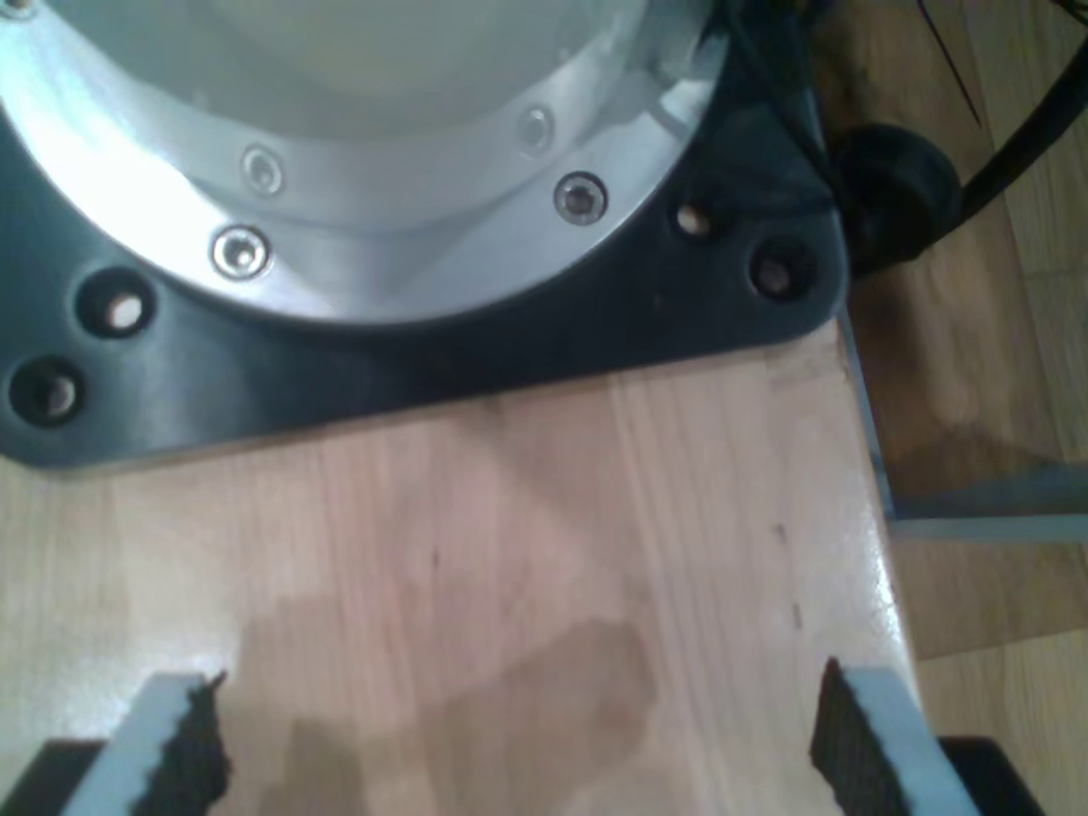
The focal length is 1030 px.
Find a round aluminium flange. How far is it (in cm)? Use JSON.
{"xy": [398, 143], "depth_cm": 10.5}
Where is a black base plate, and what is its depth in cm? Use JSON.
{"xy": [213, 373], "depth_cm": 17.2}
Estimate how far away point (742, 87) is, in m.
0.165
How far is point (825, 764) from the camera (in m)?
0.125
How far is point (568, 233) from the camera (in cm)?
15.9
